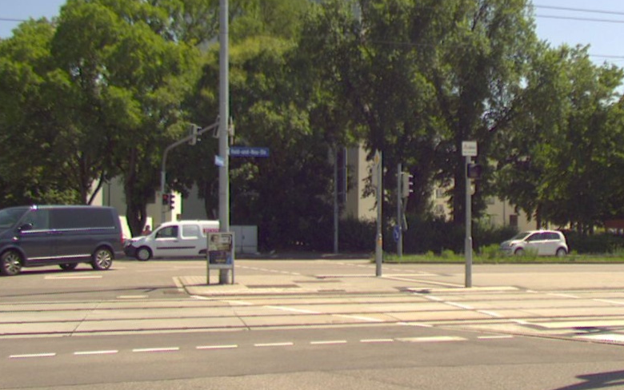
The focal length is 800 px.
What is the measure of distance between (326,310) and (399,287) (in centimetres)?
535

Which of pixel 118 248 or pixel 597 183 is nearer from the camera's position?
pixel 118 248

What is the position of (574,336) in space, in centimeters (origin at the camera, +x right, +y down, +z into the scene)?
(358, 187, 1063)

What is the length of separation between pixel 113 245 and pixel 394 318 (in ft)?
44.9

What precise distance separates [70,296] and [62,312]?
3.09 metres

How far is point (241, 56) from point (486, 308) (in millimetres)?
29654

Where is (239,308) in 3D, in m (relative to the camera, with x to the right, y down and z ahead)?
(-1.38, 2.13, 15.41)

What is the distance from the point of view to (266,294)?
59.2ft

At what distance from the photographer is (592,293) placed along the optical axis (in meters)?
18.6

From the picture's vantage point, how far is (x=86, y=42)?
4930 centimetres

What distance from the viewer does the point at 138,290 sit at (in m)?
19.1

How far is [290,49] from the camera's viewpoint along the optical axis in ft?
145

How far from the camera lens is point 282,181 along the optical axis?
43913 mm

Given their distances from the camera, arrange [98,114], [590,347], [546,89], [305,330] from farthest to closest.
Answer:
[98,114] > [546,89] > [305,330] > [590,347]

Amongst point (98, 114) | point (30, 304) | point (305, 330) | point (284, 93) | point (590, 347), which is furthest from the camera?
point (98, 114)

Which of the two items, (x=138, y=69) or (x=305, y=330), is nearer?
(x=305, y=330)

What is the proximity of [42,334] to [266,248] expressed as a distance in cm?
3175

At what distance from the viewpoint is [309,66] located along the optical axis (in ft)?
135

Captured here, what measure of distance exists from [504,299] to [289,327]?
21.5 ft

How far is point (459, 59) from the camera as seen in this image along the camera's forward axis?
41.9 m

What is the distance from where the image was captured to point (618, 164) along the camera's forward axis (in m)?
48.2

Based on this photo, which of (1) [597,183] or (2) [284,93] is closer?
(2) [284,93]

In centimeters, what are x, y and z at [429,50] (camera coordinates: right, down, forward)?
(618, -734, 4152)
